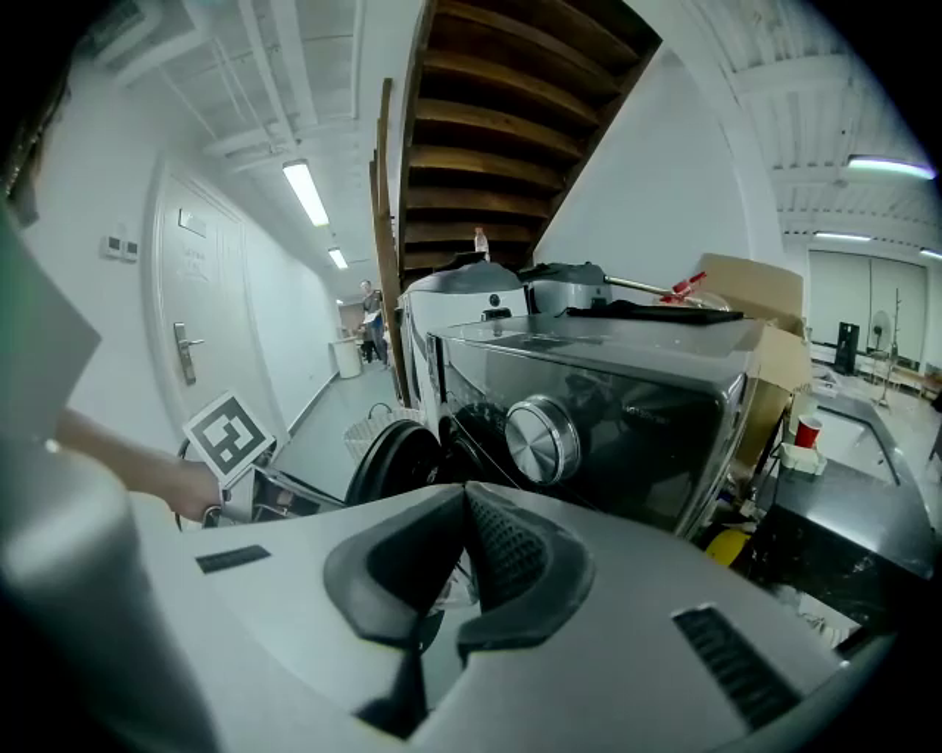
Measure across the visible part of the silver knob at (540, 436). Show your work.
Actual size ≈ 5.9 cm
Edge pixels: (525, 400), (560, 481)
Apparent size = √((560 - 525)² + (481 - 400)²) = 88 px
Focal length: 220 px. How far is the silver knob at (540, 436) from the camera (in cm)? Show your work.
Depth = focal length · actual size / apparent size = 220 · 5.9 / 88 = 14.8 cm
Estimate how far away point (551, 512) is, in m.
0.07
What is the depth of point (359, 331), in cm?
426.2
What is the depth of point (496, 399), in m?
0.23
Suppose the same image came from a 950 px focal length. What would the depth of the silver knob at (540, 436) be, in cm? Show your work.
Depth = focal length · actual size / apparent size = 950 · 5.9 / 88 = 63.7 cm
